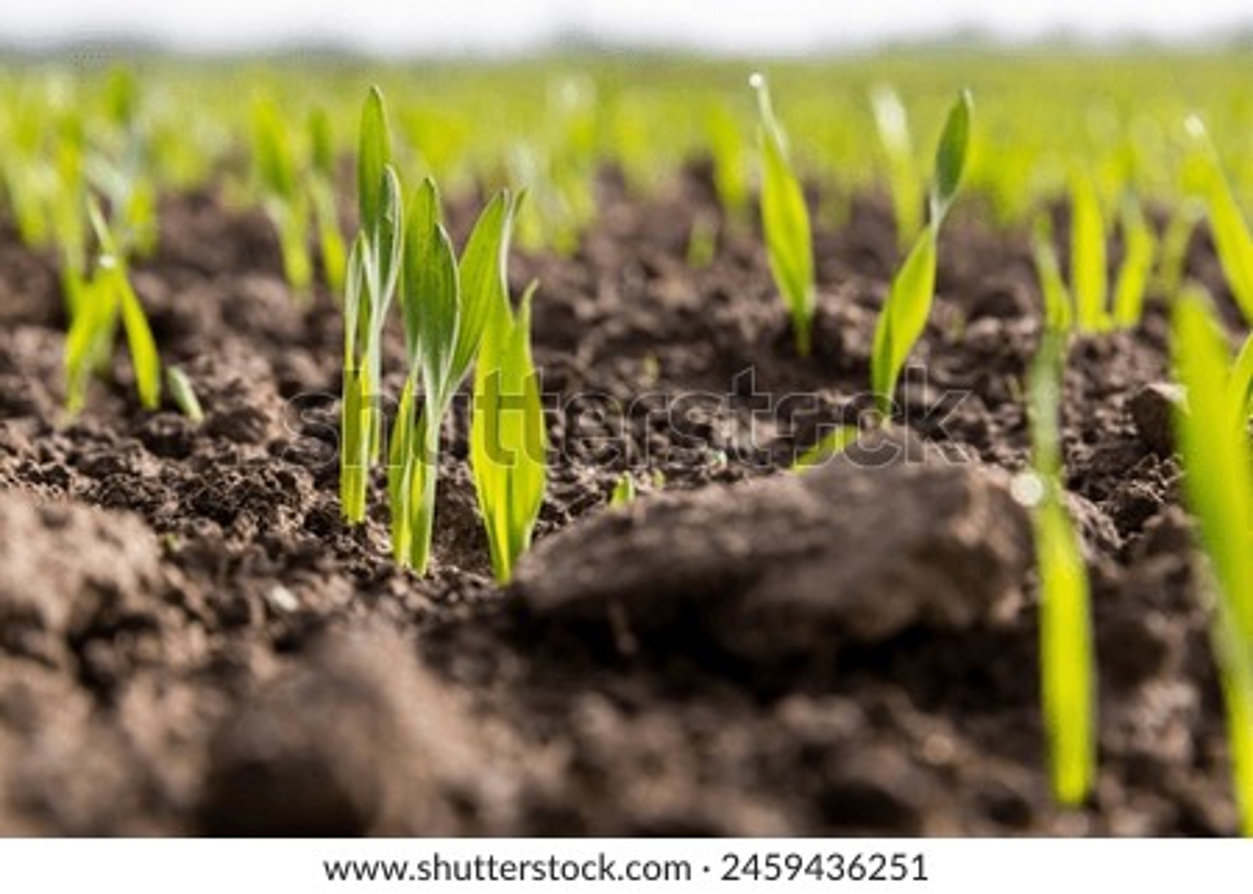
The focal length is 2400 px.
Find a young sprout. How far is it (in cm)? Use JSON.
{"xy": [1059, 586], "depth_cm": 32.5}
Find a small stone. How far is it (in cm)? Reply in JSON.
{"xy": [794, 555], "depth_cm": 36.7}
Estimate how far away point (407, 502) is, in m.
0.45
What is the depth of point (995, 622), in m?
0.37
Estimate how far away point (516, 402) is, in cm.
42.8
